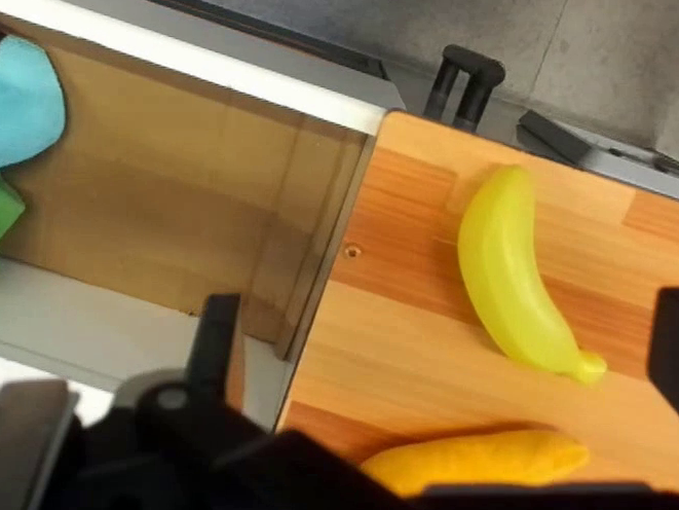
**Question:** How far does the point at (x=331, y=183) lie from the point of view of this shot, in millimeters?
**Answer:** 412 millimeters

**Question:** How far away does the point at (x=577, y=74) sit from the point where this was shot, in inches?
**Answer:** 35.9 inches

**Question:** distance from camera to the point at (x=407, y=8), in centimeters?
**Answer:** 89.8 centimeters

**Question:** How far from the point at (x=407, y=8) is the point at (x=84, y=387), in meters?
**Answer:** 0.669 meters

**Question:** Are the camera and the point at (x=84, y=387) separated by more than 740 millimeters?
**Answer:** no

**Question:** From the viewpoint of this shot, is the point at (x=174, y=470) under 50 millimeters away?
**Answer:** no

